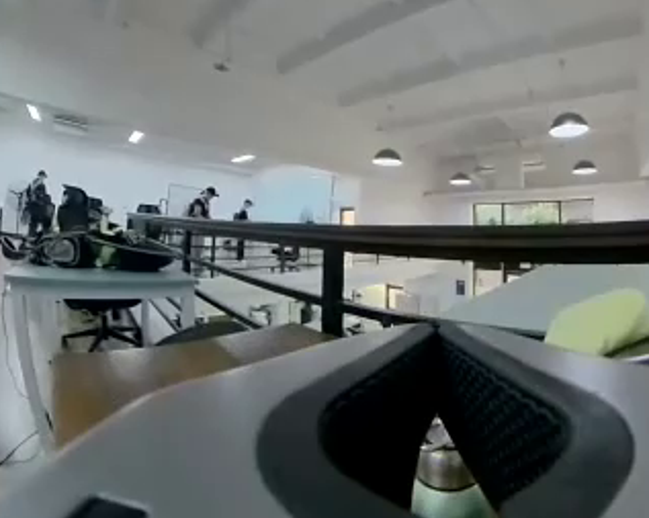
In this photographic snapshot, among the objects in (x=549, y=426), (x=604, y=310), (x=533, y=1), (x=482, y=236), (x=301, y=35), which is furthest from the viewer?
(x=301, y=35)

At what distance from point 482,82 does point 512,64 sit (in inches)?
26.97

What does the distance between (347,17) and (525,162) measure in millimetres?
4393

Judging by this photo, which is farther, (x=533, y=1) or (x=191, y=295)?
(x=533, y=1)

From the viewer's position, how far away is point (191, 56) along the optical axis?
4.280 meters

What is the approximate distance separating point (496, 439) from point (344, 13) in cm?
448.5

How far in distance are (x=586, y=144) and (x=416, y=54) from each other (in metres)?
3.987

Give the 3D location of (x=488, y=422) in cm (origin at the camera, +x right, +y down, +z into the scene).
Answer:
(4.0, 4.7, 7.6)

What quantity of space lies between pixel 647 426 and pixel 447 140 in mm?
6580

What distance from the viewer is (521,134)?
4.806 m

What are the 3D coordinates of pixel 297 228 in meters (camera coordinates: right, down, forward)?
(-0.090, -0.101, 1.092)

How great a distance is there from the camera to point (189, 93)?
14.670 ft

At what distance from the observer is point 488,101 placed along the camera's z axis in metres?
4.494

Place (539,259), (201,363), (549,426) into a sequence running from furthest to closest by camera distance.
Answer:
(201,363) > (539,259) > (549,426)

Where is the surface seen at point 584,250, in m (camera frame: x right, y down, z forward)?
(0.463, 0.012, 0.442)

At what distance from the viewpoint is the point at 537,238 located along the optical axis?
50.8 cm

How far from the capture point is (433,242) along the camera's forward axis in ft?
2.270

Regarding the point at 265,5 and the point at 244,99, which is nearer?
the point at 265,5

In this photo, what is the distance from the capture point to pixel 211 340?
834 millimetres

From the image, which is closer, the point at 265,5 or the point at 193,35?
the point at 265,5

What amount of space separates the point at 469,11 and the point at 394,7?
96.8 centimetres

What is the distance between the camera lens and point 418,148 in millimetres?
6022

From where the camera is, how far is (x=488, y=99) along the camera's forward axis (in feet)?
14.615
